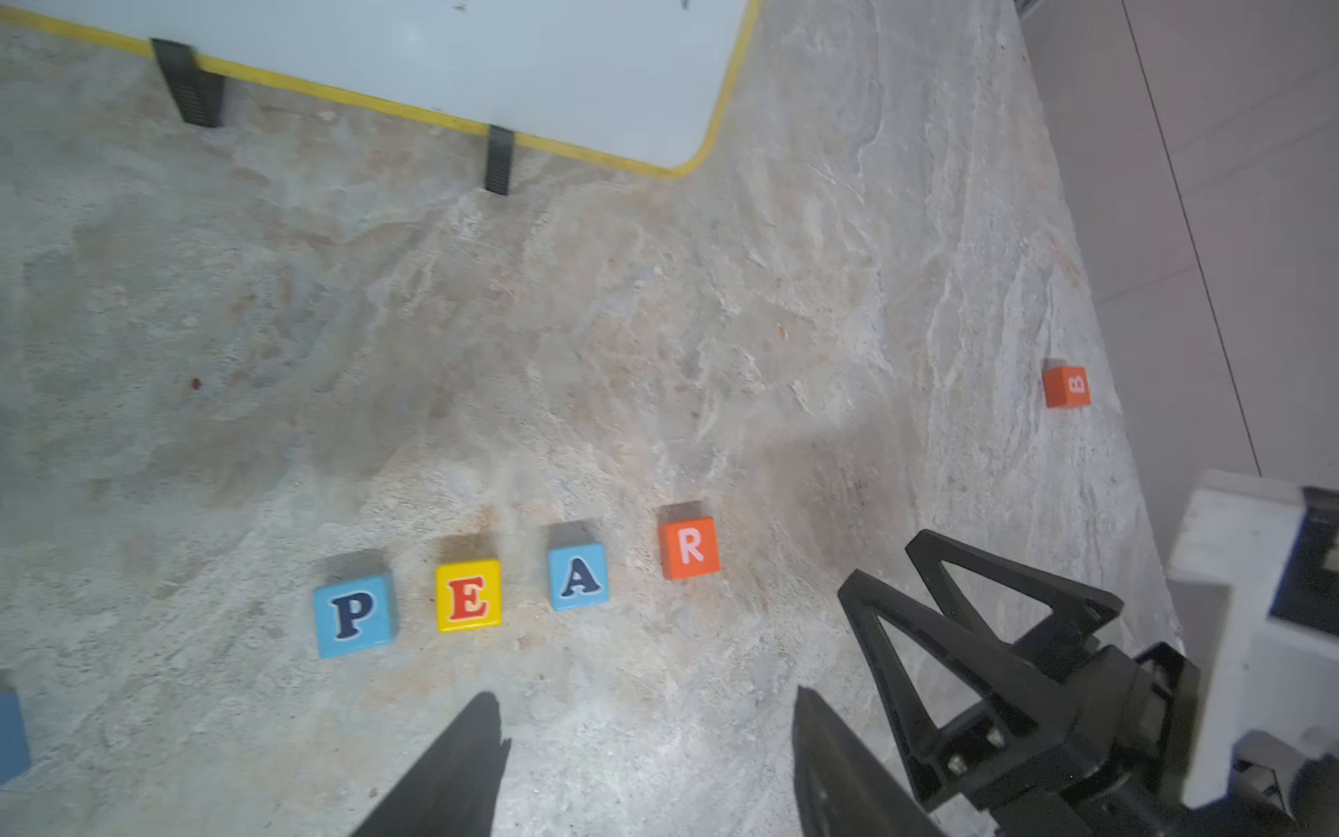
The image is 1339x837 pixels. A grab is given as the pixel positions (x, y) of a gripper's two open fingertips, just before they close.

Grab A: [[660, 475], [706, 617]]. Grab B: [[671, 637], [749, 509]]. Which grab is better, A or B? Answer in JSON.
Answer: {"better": "A", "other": "slips"}

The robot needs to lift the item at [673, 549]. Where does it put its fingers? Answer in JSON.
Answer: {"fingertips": [[642, 554], [727, 538]]}

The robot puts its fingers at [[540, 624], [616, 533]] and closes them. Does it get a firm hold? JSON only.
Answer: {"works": true}

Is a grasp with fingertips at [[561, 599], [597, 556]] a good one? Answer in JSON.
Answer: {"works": false, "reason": "too_narrow"}

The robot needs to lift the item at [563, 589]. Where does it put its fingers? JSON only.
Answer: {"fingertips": [[525, 582], [621, 563]]}

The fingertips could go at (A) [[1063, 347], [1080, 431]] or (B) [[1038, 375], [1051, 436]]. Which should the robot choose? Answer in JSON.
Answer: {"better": "A", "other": "slips"}

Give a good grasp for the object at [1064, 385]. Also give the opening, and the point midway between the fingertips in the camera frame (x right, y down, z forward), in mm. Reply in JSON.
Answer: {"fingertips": [[1057, 343], [1071, 436]], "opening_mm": 72, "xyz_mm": [335, -35, 381]}

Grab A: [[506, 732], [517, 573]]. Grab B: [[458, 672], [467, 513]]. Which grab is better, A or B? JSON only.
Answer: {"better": "B", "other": "slips"}

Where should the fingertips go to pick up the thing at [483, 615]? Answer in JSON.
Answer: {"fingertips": [[416, 596], [524, 586]]}

